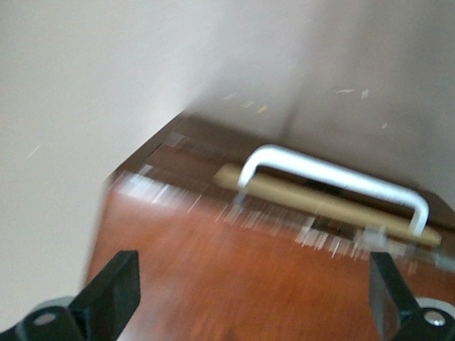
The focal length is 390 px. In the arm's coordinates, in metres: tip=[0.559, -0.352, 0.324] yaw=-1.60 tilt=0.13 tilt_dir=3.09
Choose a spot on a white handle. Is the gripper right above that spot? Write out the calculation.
White handle: at (270, 155)
Where the gripper would land: (271, 107)
Error right in the picture ~ 0.003 m
Error up in the picture ~ -0.008 m
Picture right, in the arm's axes = (cos(yaw), sin(yaw)) = (cos(-1.60), sin(-1.60)) = (-0.029, -1.000)
Picture up, in the arm's axes = (-sin(yaw), cos(yaw)) = (1.000, -0.029)
Move = error right * picture right + error up * picture up = 0.003 * (-0.029, -1.000) + (-0.008) * (1.000, -0.029) = (-0.008, -0.003) m
New position = tip + move = (0.559, -0.352) + (-0.008, -0.003) = (0.551, -0.355) m
Length of the move = sqrt((-0.008)**2 + (-0.003)**2) = 0.009 m
Lined up (within 0.02 m)? 0.009 < 0.02, so yes
